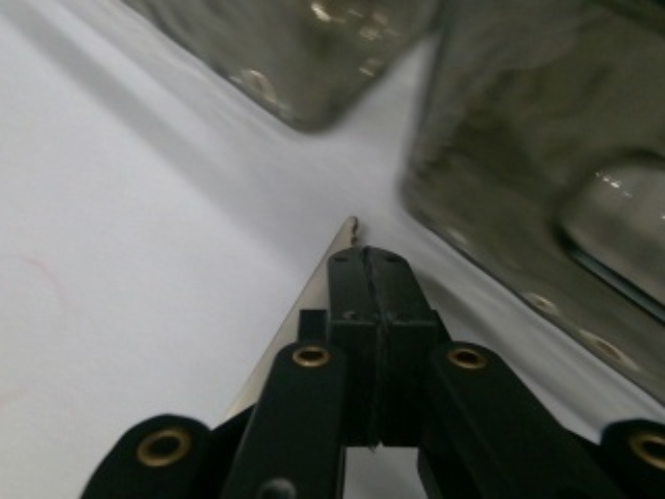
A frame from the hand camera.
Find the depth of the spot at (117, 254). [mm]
120

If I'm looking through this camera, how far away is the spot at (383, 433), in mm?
75

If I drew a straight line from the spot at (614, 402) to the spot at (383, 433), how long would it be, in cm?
6.4

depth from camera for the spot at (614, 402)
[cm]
10.5

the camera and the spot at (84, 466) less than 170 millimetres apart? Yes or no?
Yes.

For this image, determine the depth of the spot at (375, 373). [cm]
7.3

